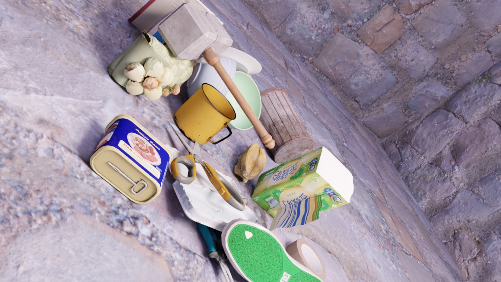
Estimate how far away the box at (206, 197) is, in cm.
76.5
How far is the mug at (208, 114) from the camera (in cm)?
89.9
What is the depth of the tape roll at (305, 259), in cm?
88.6
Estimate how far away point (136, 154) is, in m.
0.61
